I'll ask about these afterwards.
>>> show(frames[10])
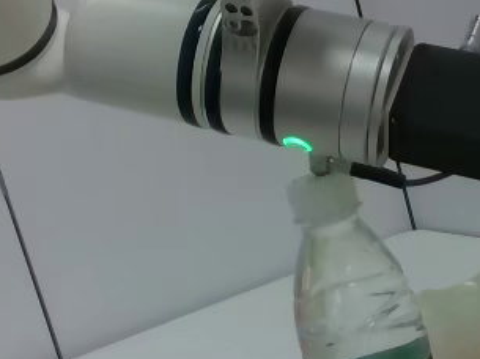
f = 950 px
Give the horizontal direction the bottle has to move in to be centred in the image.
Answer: Left.
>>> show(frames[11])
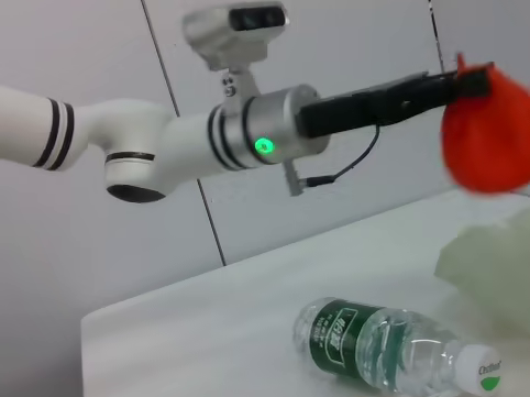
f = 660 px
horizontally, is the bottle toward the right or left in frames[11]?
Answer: Right.
